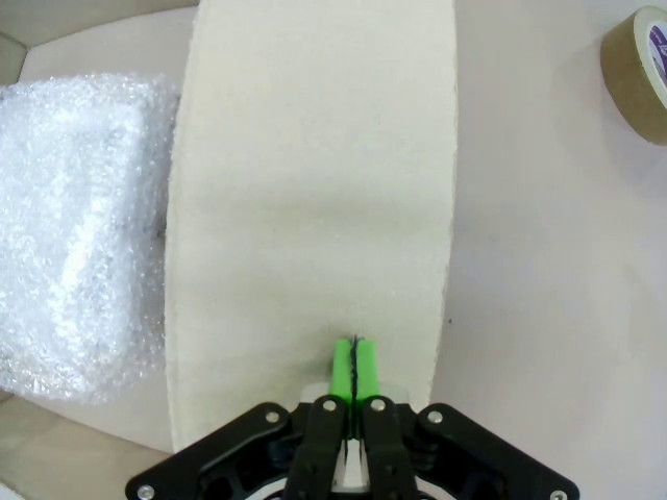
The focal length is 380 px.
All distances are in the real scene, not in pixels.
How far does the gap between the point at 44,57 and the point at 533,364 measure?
480 mm

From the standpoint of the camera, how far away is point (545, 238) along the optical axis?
22.4 centimetres

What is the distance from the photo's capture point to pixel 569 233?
0.223 m

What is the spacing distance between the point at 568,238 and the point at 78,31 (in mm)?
426

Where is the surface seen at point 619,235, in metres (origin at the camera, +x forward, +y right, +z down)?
(0.220, 0.214, -0.018)

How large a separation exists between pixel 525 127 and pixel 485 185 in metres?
0.054

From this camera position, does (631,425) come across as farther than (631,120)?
Yes

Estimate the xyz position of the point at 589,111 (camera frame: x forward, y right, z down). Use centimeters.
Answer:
(21.5, 19.0, -11.0)

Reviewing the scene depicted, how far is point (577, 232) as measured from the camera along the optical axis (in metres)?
0.222

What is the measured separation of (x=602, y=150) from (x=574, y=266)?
9.1cm

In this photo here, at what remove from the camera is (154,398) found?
0.242 meters

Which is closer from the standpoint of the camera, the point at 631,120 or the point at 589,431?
the point at 631,120

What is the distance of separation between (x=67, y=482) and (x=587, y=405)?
1.292ft

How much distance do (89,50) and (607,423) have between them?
1.751 ft

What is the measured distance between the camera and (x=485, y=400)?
23.4cm

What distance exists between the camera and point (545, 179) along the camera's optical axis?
221 millimetres

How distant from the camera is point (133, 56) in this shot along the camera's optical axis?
224 millimetres

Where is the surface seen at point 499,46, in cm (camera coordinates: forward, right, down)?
(21.5, 11.7, -15.1)

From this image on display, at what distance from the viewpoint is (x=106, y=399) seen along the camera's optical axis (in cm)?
24.1

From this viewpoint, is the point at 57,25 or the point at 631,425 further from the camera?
the point at 631,425

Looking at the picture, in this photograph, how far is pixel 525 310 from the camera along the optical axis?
0.228 meters
